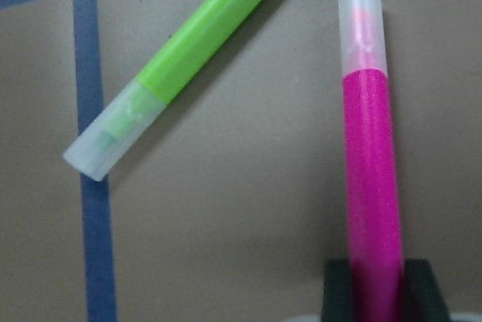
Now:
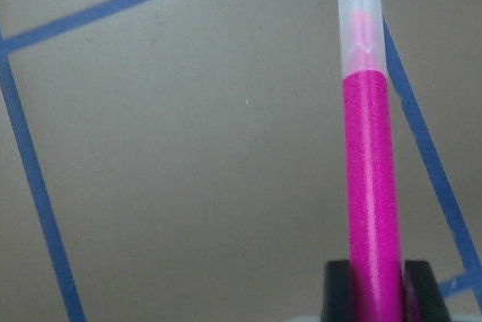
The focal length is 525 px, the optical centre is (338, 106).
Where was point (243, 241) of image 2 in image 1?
out of view
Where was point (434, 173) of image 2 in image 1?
out of view
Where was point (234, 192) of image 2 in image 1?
out of view
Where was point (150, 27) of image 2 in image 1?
out of view
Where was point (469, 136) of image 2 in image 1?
out of view
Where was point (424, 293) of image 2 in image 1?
on the gripper
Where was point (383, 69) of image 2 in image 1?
moved
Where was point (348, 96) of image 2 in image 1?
moved
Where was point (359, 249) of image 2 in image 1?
moved
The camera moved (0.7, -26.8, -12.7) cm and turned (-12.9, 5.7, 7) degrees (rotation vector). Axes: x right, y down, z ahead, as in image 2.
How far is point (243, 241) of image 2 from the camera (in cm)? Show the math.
In image 1: out of view, so can't triangulate
Depth by eye: about 32.6 cm
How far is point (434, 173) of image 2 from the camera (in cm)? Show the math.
In image 1: out of view, so can't triangulate
Depth by eye: about 32.4 cm
